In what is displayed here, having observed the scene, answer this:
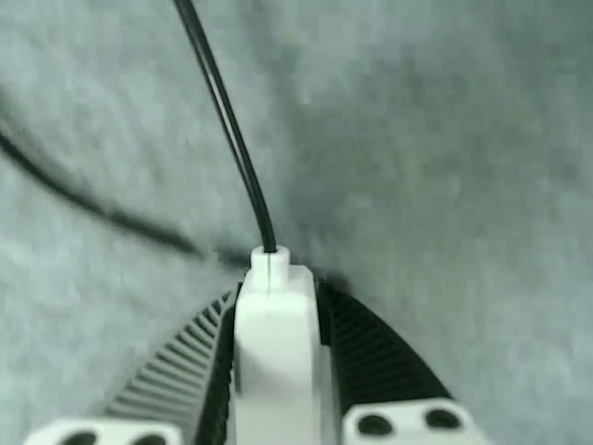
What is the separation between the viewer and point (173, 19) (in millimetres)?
114

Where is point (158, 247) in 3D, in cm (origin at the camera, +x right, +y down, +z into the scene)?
(-4.4, 1.0, 14.5)

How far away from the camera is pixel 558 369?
0.470 feet

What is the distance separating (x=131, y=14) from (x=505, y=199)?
0.392 ft

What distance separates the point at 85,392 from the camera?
0.612 feet

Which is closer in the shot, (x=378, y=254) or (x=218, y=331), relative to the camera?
(x=218, y=331)

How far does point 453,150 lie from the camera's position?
124 mm

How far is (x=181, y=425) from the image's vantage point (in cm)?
7.5

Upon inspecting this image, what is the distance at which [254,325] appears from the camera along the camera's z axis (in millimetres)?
103

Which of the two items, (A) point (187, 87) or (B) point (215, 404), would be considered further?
(A) point (187, 87)

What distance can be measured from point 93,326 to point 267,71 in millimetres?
121

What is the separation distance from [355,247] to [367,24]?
2.66 inches

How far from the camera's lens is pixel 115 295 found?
0.158 metres

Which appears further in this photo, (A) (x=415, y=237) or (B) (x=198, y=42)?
(A) (x=415, y=237)

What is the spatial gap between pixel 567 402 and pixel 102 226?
0.572 feet

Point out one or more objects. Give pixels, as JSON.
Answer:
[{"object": "thin black lead", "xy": [233, 139]}]

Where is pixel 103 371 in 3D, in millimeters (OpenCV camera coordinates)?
(-78, 64, 179)

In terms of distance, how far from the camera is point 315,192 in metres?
0.136
